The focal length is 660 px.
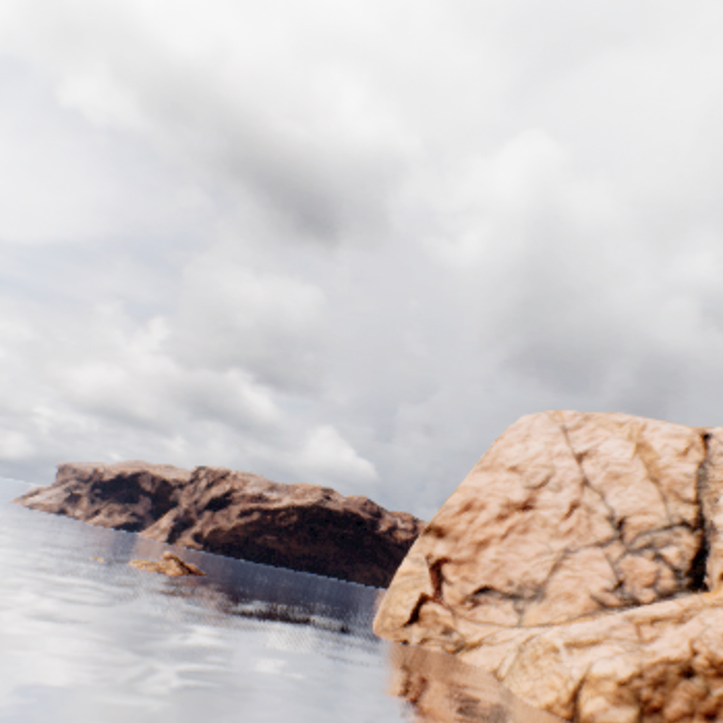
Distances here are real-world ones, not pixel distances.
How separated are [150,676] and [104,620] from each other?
1267 cm

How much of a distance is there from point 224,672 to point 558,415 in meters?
55.9

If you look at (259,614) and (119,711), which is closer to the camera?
(119,711)

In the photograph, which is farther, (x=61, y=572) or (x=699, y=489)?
(x=699, y=489)

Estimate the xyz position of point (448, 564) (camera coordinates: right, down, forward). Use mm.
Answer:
(9126, 21687, 68015)

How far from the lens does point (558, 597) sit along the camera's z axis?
6202cm

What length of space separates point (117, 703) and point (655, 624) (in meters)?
35.0

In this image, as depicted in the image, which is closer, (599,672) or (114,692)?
(114,692)

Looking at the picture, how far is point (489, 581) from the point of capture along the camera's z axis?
66.5 metres

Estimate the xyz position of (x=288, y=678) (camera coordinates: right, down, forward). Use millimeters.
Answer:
(-3996, 17731, 35524)

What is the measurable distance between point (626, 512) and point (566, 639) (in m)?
25.4

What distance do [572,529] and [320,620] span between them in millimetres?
27448

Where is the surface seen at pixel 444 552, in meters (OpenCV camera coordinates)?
(8.82, 20.68, 69.09)

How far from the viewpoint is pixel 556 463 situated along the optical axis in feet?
241

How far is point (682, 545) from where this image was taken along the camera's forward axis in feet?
199

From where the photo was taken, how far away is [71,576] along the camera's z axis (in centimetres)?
5637

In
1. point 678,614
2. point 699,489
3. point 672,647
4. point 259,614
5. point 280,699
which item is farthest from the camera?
point 699,489

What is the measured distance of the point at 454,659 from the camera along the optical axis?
53.1 m

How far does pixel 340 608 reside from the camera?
73379 millimetres

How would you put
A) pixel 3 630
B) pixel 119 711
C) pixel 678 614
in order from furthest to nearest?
pixel 678 614, pixel 3 630, pixel 119 711

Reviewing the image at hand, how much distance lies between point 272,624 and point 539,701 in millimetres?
21856

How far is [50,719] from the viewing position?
22.6 metres

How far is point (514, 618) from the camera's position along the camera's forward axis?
207ft
